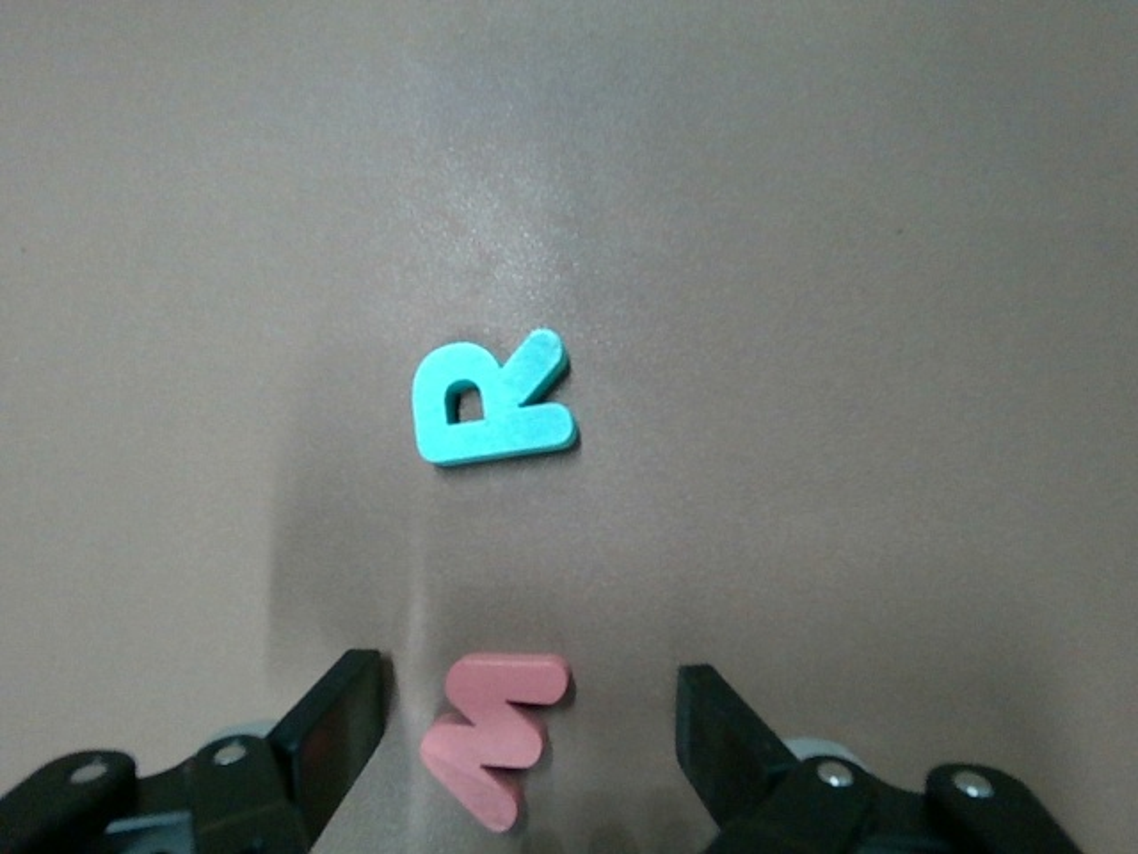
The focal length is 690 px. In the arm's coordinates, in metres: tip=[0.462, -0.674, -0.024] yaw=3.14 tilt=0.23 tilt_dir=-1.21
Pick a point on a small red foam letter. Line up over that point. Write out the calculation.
Small red foam letter: pixel (468, 748)
Where the gripper would land: (531, 695)
Gap right in the image ~ -0.010 m
Gap up in the image ~ -0.005 m
Image right, in the arm's axes = (cos(yaw), sin(yaw)) = (cos(3.14), sin(3.14)) = (-1.000, 0.002)
Image up, in the arm's axes = (-sin(yaw), cos(yaw)) = (-0.002, -1.000)
Move = gap right * image right + gap up * image up = -0.010 * (-1.000, 0.002) + (-0.005) * (-0.002, -1.000) = (0.010, 0.005) m
Goal = tip + move = (0.462, -0.674) + (0.010, 0.005) = (0.472, -0.669) m
Distance to move = sqrt(0.010**2 + 0.005**2) = 0.011 m
Lined up already (within 0.02 m)? 0.011 < 0.02, so yes
